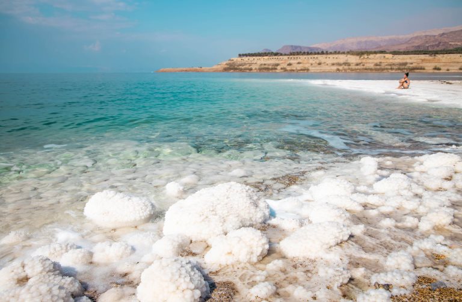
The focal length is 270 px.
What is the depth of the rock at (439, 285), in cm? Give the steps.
Endpoints: (430, 287), (445, 283)
Physical size ≈ 13.1 cm
Size in pixels = √((445 − 430)² + (287 − 283)²) = 16 px
Depth = focal length × physical size ÷ size in pixels = 270 × 13.1 ÷ 16 = 221.1 cm
